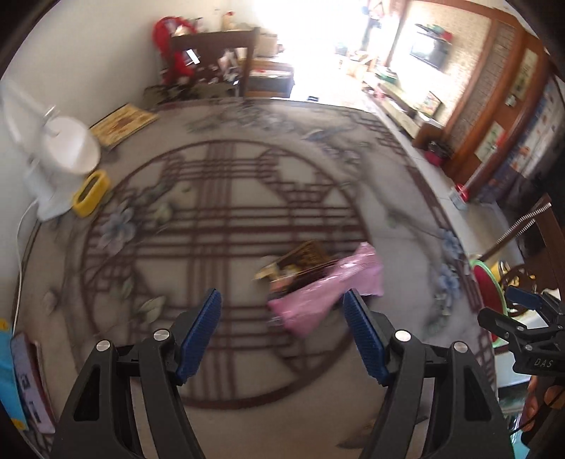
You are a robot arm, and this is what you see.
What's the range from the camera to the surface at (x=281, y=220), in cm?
29.5 centimetres
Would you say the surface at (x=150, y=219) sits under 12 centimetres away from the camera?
no
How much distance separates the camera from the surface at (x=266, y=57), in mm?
2302 millimetres
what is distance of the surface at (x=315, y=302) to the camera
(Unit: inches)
7.3 inches
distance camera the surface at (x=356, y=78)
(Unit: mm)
3396 millimetres
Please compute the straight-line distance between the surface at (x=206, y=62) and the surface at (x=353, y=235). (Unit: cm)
94.0 centimetres
